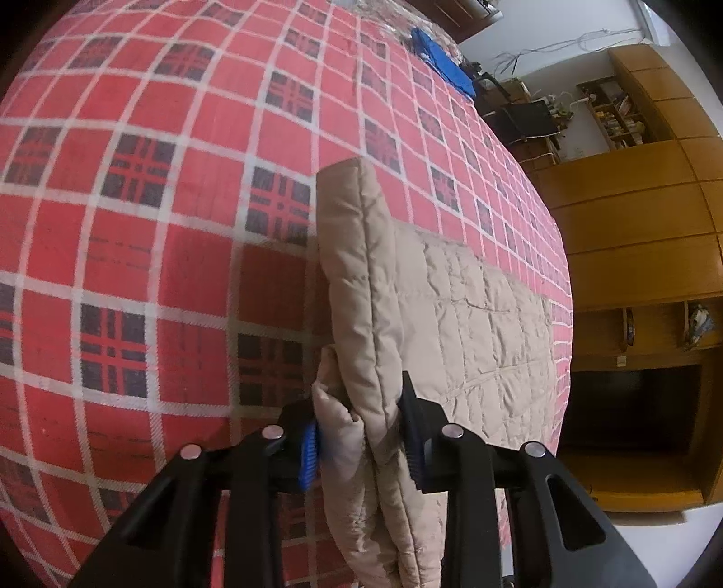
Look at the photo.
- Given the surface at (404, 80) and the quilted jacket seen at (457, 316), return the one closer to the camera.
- The quilted jacket seen at (457, 316) is closer to the camera.
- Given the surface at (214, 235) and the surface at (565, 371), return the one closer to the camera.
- The surface at (214, 235) is closer to the camera.
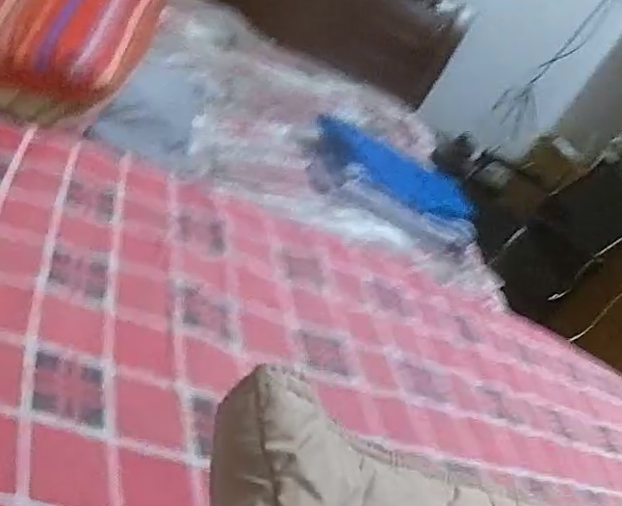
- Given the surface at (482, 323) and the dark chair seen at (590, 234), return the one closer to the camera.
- The surface at (482, 323) is closer to the camera.
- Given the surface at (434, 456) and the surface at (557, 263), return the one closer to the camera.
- The surface at (434, 456) is closer to the camera.
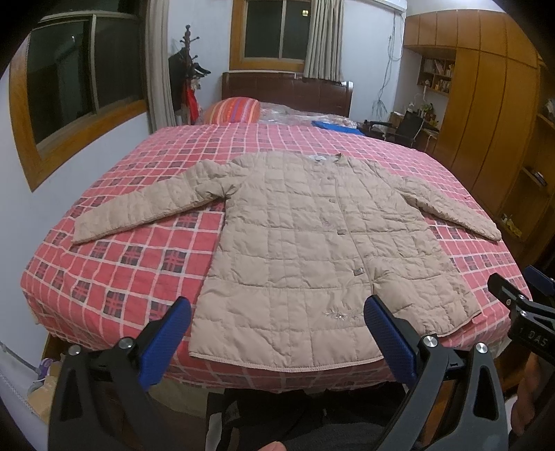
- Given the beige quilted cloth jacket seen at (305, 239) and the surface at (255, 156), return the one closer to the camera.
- The beige quilted cloth jacket seen at (305, 239) is closer to the camera.
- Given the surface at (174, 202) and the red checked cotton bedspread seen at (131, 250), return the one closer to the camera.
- The red checked cotton bedspread seen at (131, 250) is closer to the camera.
